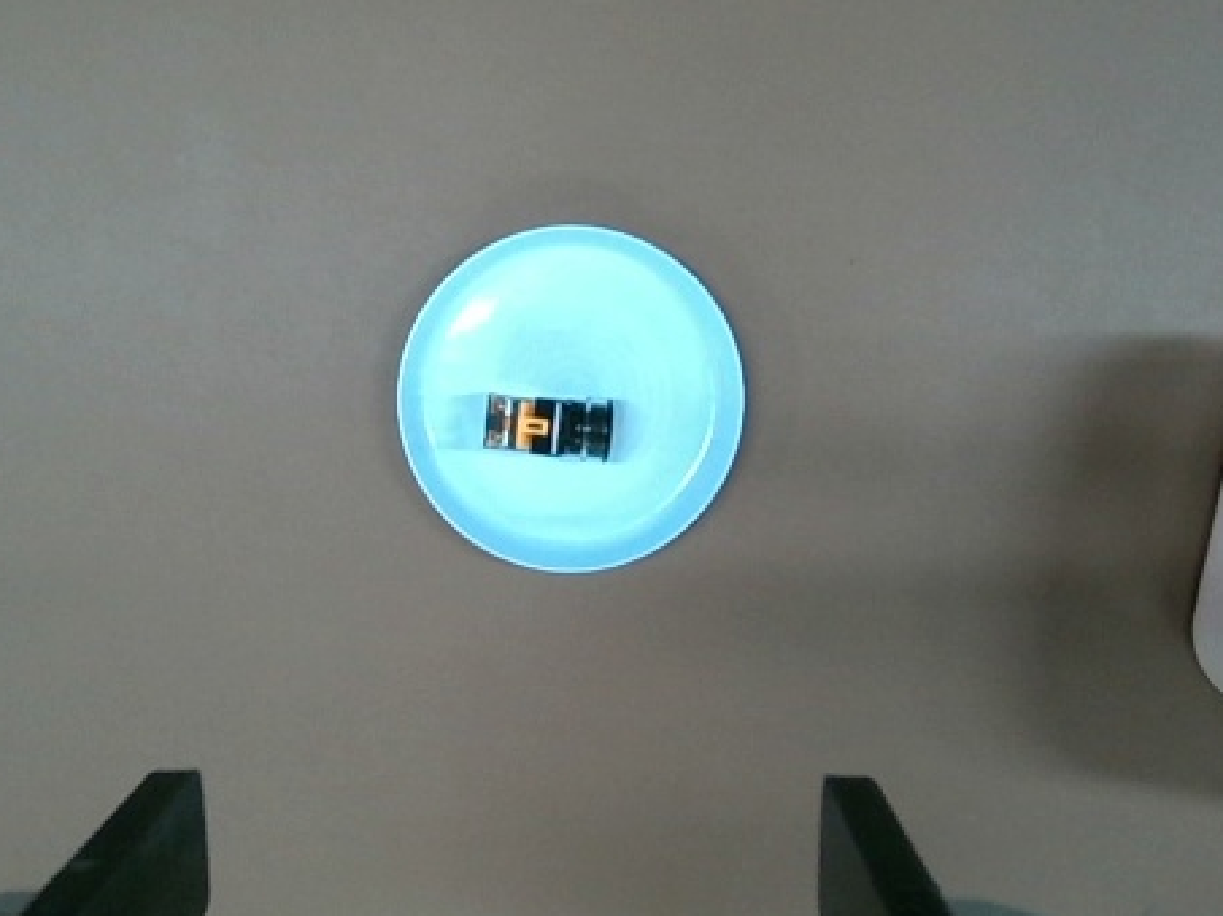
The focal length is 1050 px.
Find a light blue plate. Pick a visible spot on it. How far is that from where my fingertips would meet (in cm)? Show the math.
Where the fingertips would meet: at (512, 834), depth ≈ 16.4 cm
Light blue plate: at (565, 312), depth ≈ 57.2 cm
Ahead = object depth - fingertip depth = 57.2 - 16.4 = 40.8 cm
Right of the fingertips ≈ 0.3 cm
Down from the fingertips ≈ -13.1 cm
Straight-line distance = √(ahead² + right² + down²) = √(40.8² + 0.3² + (-13.1)²) = 42.9 cm
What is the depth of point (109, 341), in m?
0.579
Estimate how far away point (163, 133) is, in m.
0.569
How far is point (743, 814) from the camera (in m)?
0.606
